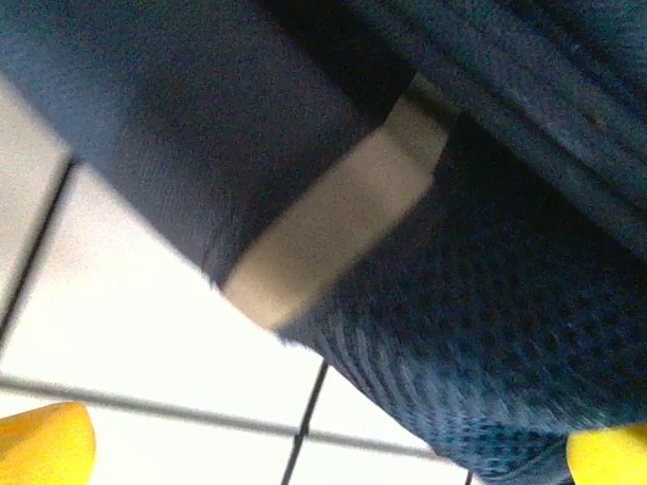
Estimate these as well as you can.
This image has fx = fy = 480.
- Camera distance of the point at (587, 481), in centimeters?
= 8.8
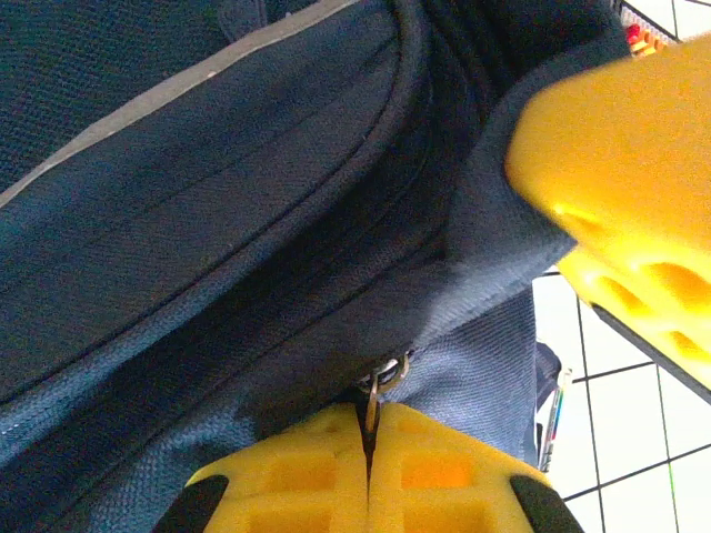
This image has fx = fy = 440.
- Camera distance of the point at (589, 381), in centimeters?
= 40.7
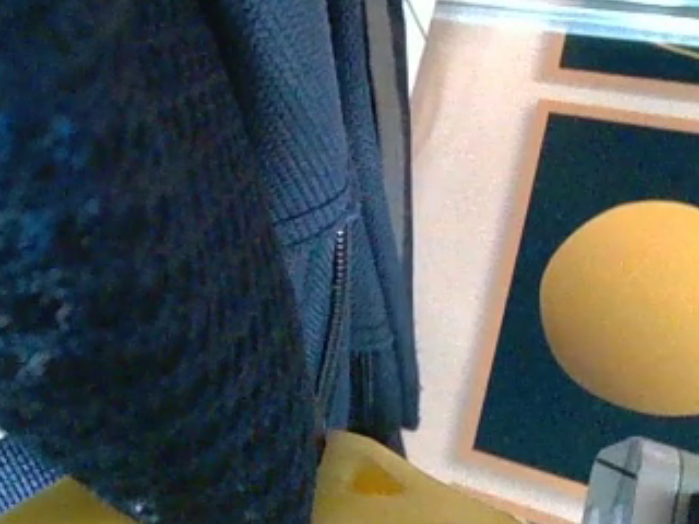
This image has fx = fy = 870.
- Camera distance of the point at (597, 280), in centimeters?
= 78.1
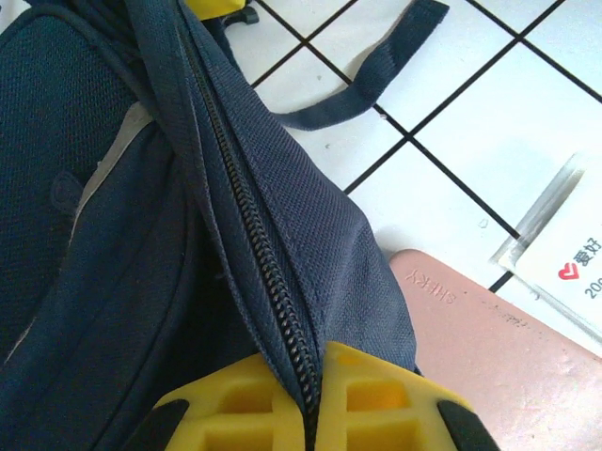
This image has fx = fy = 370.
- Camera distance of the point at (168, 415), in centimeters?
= 6.1
